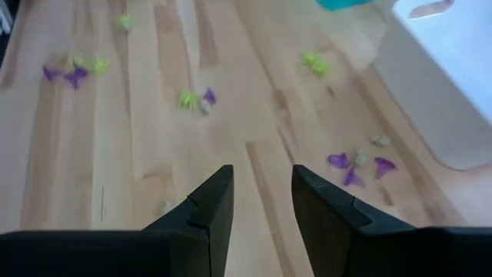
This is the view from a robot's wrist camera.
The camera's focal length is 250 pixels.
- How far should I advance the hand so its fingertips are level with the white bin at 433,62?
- 6.2in
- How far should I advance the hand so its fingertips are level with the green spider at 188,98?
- 9.0in
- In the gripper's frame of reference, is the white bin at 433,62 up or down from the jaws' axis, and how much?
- 1.5in up
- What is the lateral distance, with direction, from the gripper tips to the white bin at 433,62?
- 6.9in to the right
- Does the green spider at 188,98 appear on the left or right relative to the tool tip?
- Left
